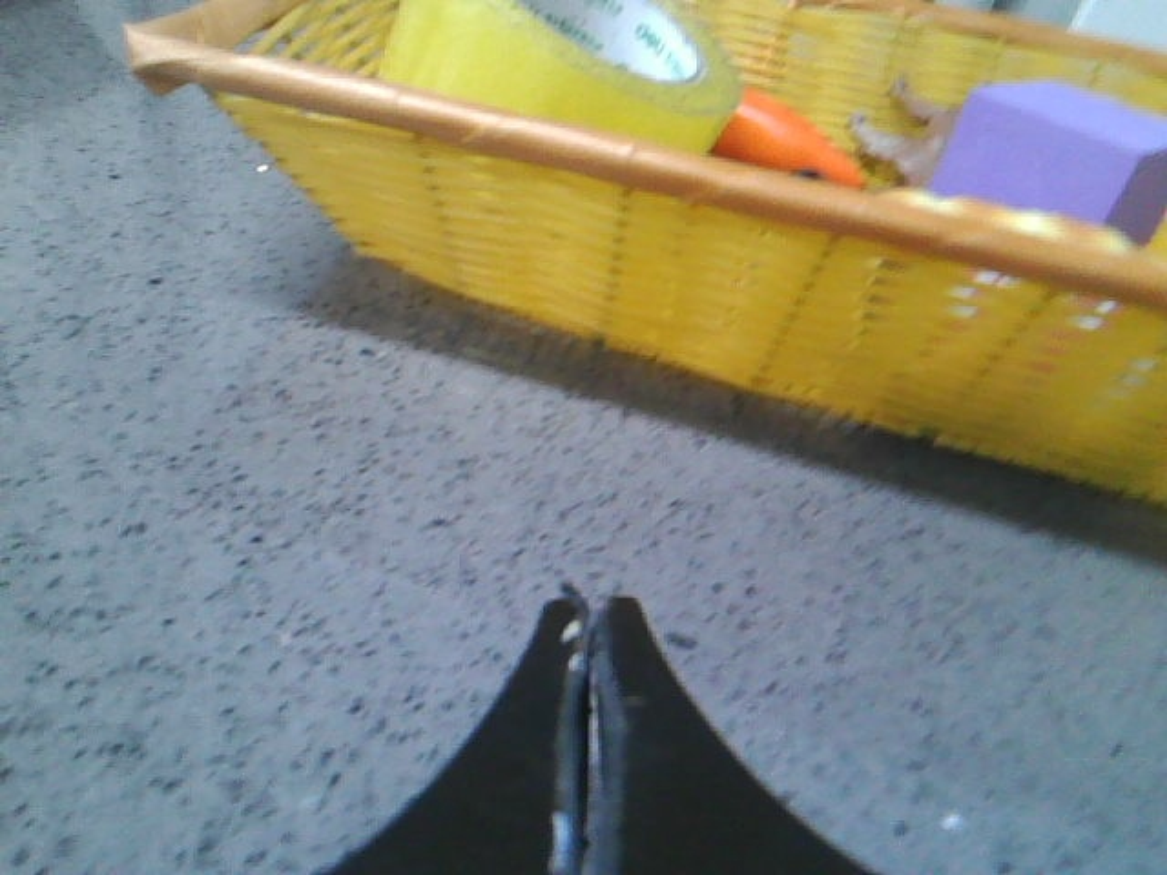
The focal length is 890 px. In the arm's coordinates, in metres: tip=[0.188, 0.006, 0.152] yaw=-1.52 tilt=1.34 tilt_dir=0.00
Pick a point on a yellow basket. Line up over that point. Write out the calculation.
Yellow basket: at (967, 332)
Going straight down, the gripper lands at: (540, 853)
Error right in the image: about 0.085 m
Error up in the image: about 0.098 m
Image right, in the arm's axes = (cos(yaw), sin(yaw)) = (cos(-1.52), sin(-1.52)) = (0.051, -0.999)
Image up, in the arm's axes = (-sin(yaw), cos(yaw)) = (0.999, 0.051)
Move = error right * image right + error up * image up = 0.085 * (0.051, -0.999) + 0.098 * (0.999, 0.051) = (0.102, -0.080) m
Target = tip + move = (0.188, 0.006) + (0.102, -0.080) = (0.290, -0.074) m
Length of the move = sqrt(0.102^2 + (-0.080)^2) = 0.130 m
Lined up before moving (within 0.02 m)? 0.130 >= 0.02, so no
